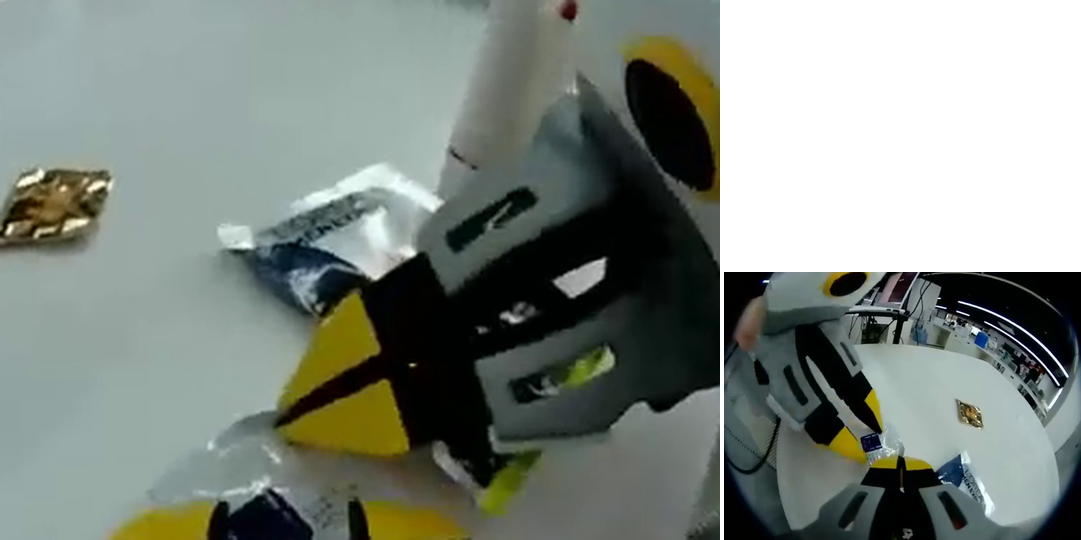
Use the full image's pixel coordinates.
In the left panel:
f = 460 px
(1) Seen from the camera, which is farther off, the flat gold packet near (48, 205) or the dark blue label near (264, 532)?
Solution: flat gold packet
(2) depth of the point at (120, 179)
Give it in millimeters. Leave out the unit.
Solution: 220
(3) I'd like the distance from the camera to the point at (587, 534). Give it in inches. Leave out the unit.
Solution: 5.3
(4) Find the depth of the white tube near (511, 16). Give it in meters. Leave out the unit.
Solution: 0.170
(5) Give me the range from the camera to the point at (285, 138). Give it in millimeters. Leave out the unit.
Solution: 273
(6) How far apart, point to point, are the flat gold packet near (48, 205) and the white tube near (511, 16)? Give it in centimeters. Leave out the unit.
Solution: 24.1
